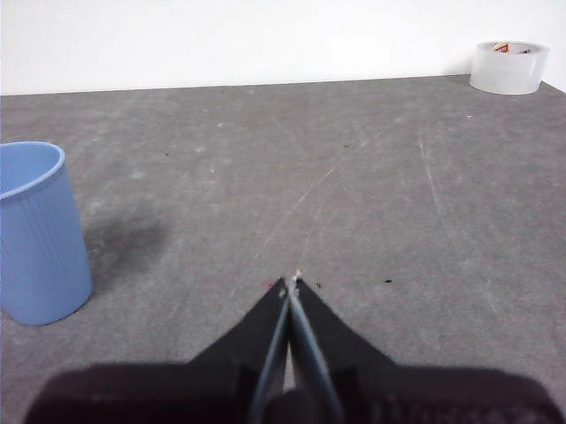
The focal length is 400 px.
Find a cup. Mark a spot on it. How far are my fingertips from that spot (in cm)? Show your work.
Where the fingertips would meet: at (289, 287), depth ~ 13.4 cm
Cup: at (46, 283), depth ~ 25.8 cm
Forward = object depth - fingertip depth = 25.8 - 13.4 = 12.4 cm
Right of the fingertips ~ -15.7 cm
Down from the fingertips ~ 2.1 cm
Distance = sqrt(forward**2 + right**2 + down**2) = sqrt(12.4**2 + (-15.7)**2 + 2.1**2) = 20.1 cm
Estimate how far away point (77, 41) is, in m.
0.674
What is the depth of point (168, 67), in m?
0.706
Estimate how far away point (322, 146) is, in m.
0.500
